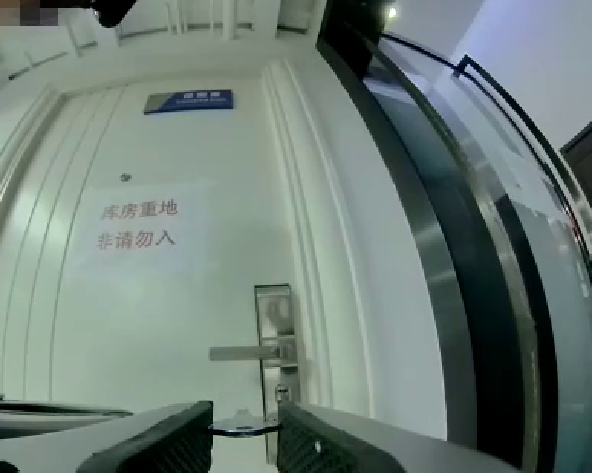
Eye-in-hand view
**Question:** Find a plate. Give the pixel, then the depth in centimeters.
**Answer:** (273, 325), 39.5 cm

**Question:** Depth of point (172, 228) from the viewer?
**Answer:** 43.9 cm

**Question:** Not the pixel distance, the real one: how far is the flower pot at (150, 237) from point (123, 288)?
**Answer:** not in view

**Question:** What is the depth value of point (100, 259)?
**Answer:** 36.5 cm

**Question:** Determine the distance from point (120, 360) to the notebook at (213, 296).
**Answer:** not in this picture

